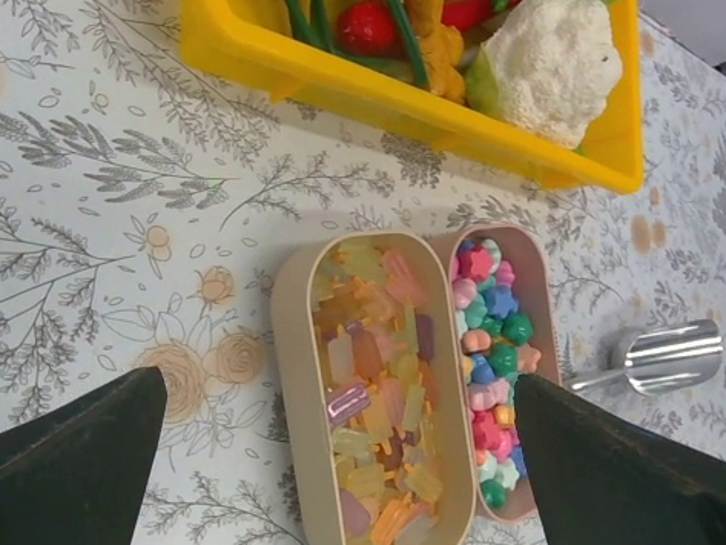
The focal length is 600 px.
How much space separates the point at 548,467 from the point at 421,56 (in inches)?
9.60

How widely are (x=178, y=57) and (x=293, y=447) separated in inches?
8.25

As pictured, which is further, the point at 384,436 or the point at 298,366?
the point at 384,436

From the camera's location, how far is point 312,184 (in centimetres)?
35.5

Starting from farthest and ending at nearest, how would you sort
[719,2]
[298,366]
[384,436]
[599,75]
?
[719,2], [599,75], [384,436], [298,366]

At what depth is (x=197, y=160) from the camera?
0.309 m

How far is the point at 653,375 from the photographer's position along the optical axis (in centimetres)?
57.3

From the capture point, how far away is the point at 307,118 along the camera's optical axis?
1.175 feet

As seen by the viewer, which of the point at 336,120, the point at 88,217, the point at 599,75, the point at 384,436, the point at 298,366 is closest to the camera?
the point at 88,217

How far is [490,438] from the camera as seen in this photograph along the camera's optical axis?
38.1cm

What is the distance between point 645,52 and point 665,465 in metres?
0.669

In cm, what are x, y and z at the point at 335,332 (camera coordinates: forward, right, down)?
(32.6, -1.5, 3.3)

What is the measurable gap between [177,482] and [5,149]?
0.553 ft

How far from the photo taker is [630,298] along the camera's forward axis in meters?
0.579

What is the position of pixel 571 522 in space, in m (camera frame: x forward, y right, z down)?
(0.111, 0.039, 0.047)

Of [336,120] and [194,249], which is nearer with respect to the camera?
[194,249]

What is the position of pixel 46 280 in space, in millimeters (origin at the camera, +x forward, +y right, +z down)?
(257, -138, 3)

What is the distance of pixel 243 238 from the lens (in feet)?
1.055

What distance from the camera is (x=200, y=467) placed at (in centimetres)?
29.0

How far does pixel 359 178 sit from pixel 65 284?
0.610 ft

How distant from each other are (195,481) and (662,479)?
0.252m

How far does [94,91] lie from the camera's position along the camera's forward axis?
0.920ft

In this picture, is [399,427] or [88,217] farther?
[399,427]
